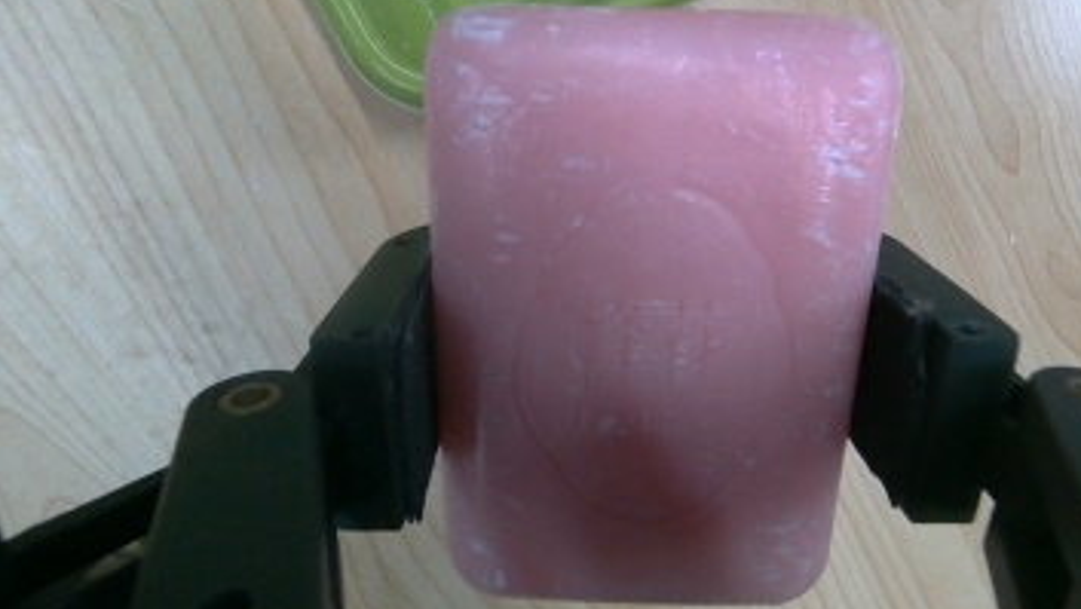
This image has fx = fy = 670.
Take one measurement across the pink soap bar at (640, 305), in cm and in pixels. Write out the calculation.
Real size ≈ 4.7 cm
Edges: (435, 301), (863, 310)
Size in the image = sqrt((863 - 435)^2 + (310 - 301)^2) = 428 px
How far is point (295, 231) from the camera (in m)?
0.17
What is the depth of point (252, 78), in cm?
16.6
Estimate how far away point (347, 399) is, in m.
0.07
